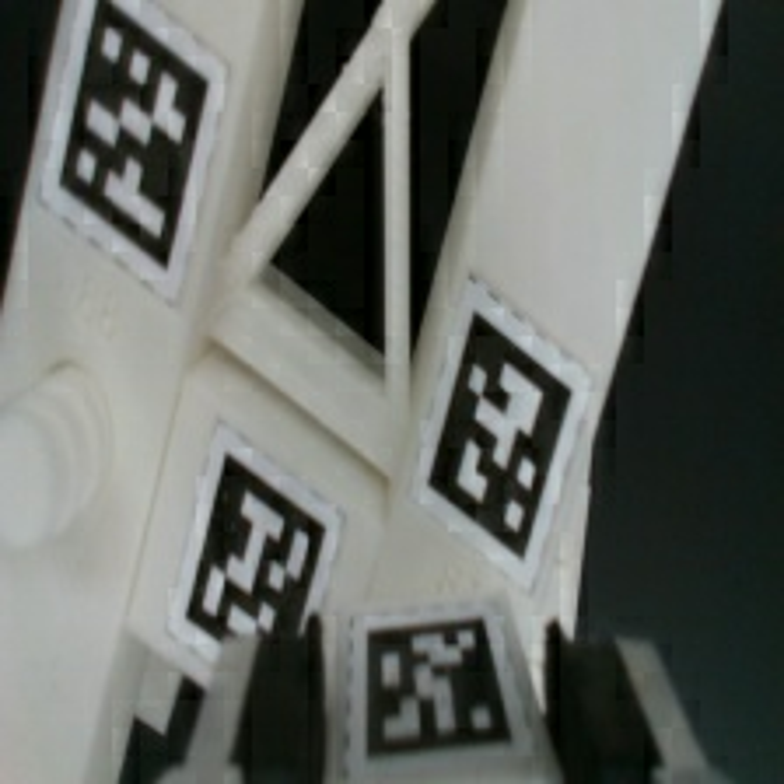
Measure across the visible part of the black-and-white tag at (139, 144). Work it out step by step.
Actual size ≈ 2.6 cm
Edge pixels: (55, 126), (209, 160)
Size in pixels = √((209 − 55)² + (160 − 126)²) = 158 px
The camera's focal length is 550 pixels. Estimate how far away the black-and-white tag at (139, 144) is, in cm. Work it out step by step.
Depth = focal length × actual size ÷ size in pixels = 550 × 2.6 ÷ 158 = 9.1 cm
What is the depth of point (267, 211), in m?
0.105
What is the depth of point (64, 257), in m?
0.096
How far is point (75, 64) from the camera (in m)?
0.093
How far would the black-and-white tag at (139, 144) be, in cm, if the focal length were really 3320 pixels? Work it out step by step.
Depth = focal length × actual size ÷ size in pixels = 3320 × 2.6 ÷ 158 = 54.6 cm
